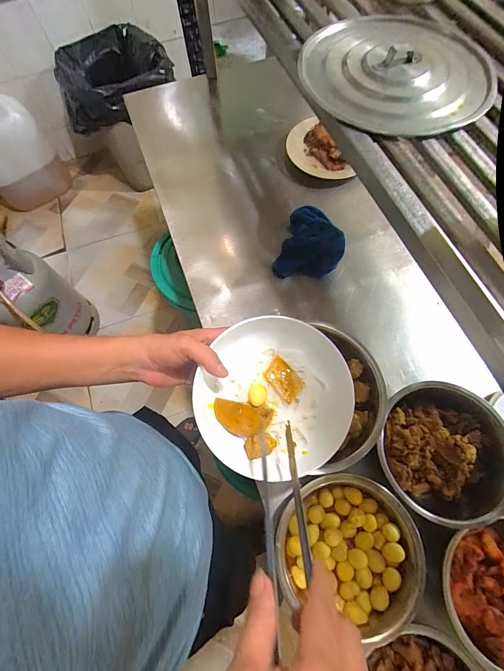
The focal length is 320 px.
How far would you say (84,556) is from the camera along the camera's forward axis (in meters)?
0.198

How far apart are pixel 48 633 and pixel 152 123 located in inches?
43.27

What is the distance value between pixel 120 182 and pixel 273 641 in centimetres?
204.3

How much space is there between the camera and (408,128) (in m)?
0.387

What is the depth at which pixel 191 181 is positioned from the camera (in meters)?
0.812

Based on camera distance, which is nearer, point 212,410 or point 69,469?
point 69,469

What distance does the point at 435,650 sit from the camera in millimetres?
420

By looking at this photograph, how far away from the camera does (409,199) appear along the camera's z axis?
34.6 cm

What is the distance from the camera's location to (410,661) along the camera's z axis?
0.404 m

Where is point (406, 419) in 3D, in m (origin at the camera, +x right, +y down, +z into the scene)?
(0.255, 0.139, 0.520)

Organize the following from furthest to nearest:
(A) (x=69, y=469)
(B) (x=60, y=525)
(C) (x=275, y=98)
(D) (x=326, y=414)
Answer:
(C) (x=275, y=98) → (D) (x=326, y=414) → (A) (x=69, y=469) → (B) (x=60, y=525)

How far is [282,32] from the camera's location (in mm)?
613

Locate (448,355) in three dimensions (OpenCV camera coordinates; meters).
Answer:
(0.382, 0.040, 0.617)

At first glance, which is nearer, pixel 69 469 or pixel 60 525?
pixel 60 525

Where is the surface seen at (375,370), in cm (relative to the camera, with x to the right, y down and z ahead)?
(19.9, 5.7, 50.9)

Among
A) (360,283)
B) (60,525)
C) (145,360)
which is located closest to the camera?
(60,525)

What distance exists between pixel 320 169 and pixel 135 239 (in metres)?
1.147

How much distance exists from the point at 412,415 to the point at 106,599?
1.597ft

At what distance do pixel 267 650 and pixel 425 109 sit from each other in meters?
0.562

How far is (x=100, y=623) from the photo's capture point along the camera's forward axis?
184 mm

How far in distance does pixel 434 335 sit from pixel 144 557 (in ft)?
2.026

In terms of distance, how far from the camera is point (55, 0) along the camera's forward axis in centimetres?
120.1
